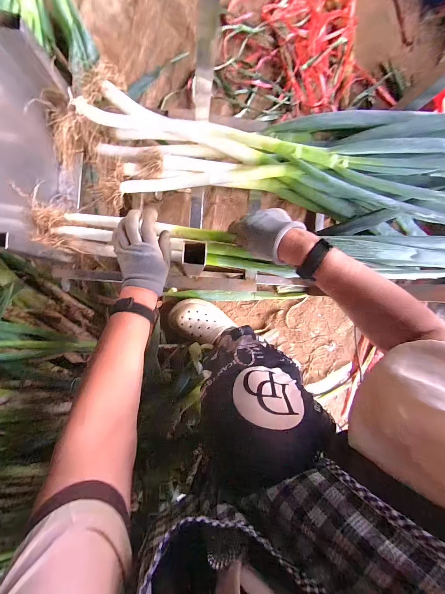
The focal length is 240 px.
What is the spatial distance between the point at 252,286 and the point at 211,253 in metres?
0.11

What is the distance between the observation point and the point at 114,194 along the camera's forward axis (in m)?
0.45

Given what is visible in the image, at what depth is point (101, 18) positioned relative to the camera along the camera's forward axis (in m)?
0.61

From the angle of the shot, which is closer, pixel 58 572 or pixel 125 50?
pixel 58 572

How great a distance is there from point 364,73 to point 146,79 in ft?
2.05

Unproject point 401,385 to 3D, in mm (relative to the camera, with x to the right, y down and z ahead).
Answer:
(160, 79, 218)

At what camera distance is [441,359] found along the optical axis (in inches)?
9.51

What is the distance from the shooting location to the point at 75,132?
430 mm

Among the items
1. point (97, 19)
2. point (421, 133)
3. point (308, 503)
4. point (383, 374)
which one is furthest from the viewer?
point (97, 19)

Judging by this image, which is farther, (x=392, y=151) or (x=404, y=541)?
(x=392, y=151)

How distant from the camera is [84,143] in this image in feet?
1.48

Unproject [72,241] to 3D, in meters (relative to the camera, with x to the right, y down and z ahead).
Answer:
(-0.272, -0.101, 0.440)

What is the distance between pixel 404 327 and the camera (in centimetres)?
31.2

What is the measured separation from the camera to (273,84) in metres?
0.67

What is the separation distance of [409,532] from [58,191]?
0.62m

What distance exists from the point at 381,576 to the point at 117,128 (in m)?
0.63

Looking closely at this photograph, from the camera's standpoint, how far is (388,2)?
28.46 inches

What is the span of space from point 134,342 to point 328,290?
30.4cm

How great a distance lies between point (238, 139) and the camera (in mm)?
442

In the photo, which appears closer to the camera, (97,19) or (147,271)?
(147,271)

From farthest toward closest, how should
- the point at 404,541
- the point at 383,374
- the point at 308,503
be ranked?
the point at 383,374
the point at 308,503
the point at 404,541

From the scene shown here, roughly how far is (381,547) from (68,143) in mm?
628

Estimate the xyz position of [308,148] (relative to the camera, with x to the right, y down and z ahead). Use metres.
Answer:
(0.146, -0.252, 0.410)
